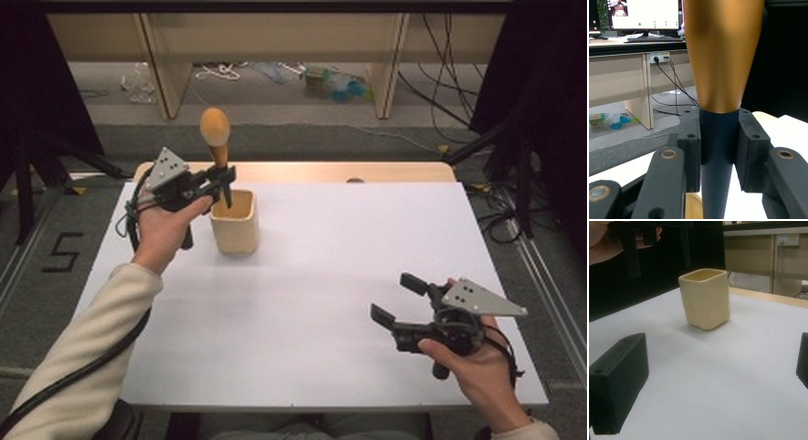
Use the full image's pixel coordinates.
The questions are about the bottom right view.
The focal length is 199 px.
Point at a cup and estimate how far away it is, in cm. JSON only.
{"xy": [704, 299], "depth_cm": 38.1}
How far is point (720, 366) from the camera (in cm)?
31.9
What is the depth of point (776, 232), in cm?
149.5
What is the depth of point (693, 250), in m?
1.335
